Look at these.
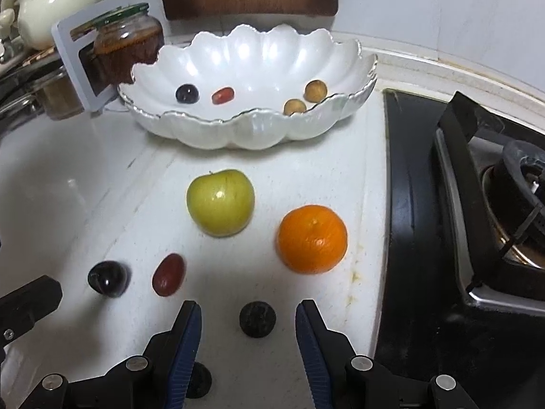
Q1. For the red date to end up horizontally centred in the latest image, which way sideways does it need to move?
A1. right

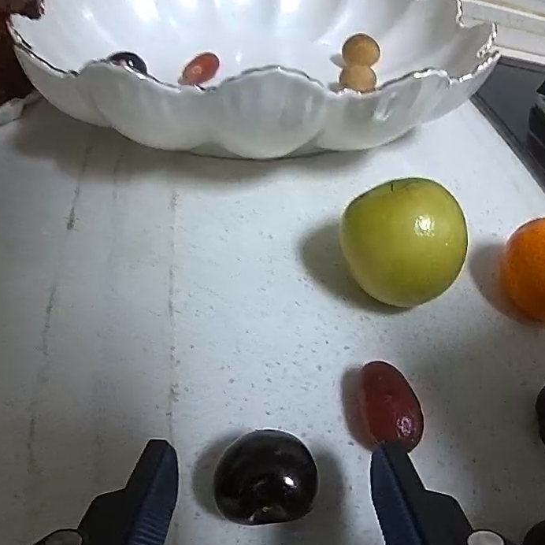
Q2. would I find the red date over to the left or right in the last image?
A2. right

